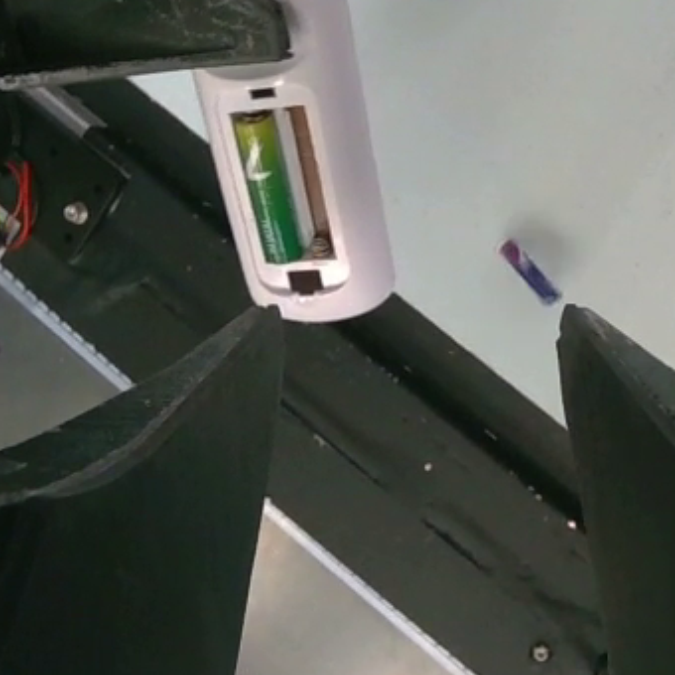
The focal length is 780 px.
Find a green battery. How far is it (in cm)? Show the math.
Pixel: (265, 165)
Endpoints: (252, 114), (286, 262)
Apparent size = sqrt((286 - 252)**2 + (262 - 114)**2) = 152 px
Physical size ~ 4.5 cm
Distance = focal length * physical size / apparent size = 780 * 4.5 / 152 = 23.1 cm
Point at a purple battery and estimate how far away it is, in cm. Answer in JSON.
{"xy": [511, 253], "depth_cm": 44.3}
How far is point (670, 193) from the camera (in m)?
0.422
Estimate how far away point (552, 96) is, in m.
0.429
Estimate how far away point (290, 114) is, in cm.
21.5
